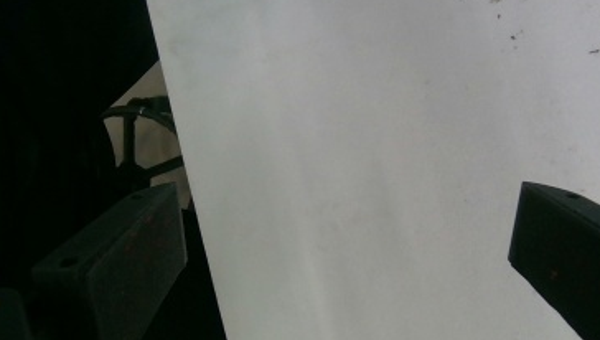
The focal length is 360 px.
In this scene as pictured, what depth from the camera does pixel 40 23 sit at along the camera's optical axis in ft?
1.081

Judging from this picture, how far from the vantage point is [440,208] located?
0.186 m

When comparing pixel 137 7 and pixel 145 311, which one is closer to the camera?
pixel 145 311

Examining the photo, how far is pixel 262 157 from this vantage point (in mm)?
197

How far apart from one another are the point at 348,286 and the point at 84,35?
1.145ft

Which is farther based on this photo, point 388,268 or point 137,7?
point 137,7

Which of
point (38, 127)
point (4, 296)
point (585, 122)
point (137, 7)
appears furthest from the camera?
point (137, 7)

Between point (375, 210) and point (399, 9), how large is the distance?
0.109 meters

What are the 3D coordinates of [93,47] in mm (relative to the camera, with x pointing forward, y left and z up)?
(368, 208, 124)

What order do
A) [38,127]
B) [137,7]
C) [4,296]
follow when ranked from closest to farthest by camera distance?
[4,296] < [38,127] < [137,7]

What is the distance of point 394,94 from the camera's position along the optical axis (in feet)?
0.623

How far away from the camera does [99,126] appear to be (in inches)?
16.06

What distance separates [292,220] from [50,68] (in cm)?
29.2

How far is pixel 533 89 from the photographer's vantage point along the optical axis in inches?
7.14

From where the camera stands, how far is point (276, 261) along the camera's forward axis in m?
0.195

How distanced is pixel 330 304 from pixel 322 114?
102 millimetres

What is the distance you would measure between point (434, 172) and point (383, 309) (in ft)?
0.255

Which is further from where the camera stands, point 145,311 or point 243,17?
point 243,17

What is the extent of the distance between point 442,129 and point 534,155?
0.161 feet

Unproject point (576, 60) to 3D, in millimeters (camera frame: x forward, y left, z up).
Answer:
(179, -143, 57)

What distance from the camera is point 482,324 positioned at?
0.183 meters

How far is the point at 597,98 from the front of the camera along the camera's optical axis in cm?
17.8

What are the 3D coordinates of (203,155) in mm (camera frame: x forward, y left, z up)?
(201, 53, 8)
